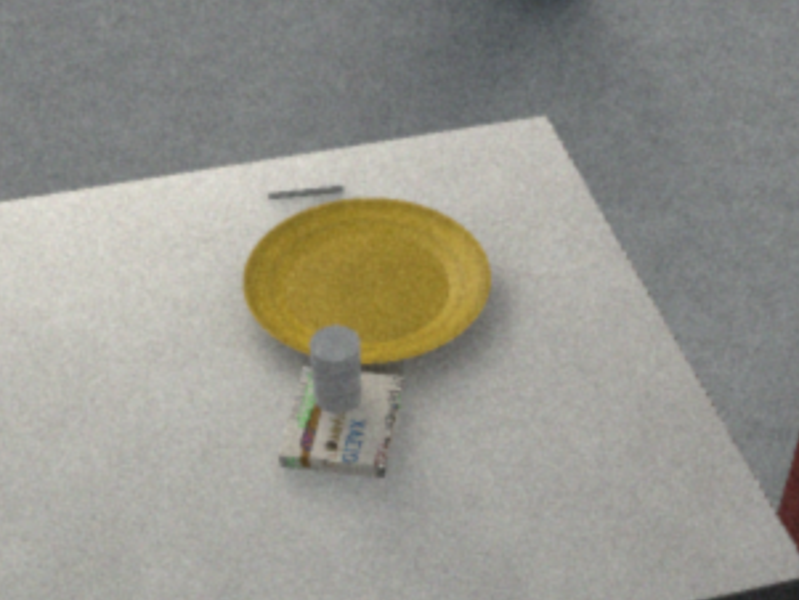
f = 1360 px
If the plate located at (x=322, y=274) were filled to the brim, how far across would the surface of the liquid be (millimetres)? 166mm
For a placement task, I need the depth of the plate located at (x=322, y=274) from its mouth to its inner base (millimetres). 10mm
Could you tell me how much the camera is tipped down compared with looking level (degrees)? 43°
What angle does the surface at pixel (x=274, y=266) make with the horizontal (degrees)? 20°
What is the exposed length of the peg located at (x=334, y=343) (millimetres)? 46mm
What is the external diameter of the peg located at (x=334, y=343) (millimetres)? 30mm
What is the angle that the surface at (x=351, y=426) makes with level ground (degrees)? 1°
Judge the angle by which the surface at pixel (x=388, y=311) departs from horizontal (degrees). 0°
